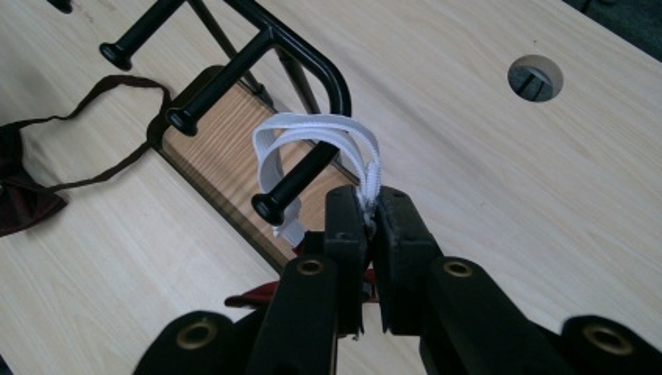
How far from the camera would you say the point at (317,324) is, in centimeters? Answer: Close to 5.6 centimeters.
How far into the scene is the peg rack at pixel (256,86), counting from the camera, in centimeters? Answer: Somewhere near 29.4 centimeters.
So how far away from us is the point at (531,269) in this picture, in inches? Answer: Roughly 11.0 inches.
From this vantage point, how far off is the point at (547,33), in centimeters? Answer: I'd estimate 32.7 centimeters.
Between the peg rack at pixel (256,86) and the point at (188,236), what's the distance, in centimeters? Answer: About 14.9 centimeters.
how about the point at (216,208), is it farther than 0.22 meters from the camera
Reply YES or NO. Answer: YES.
